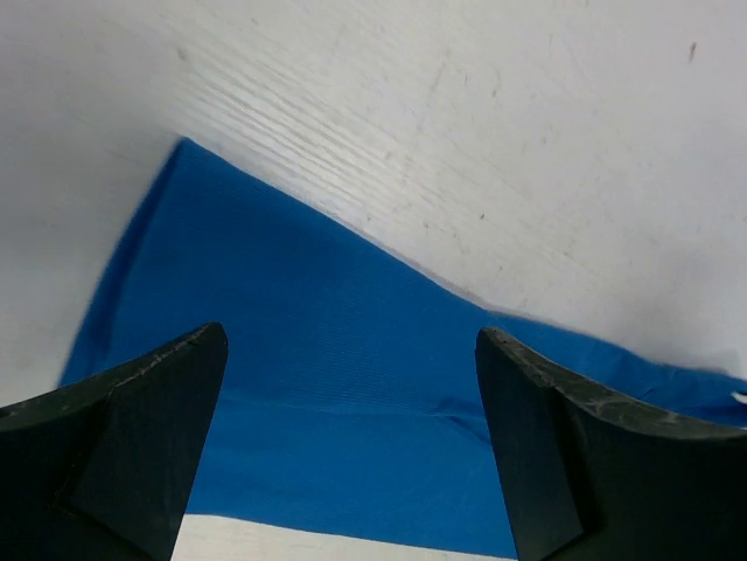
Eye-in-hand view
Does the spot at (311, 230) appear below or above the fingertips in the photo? above
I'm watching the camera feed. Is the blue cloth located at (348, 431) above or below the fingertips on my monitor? below
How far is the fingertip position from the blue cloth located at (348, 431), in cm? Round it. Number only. 13
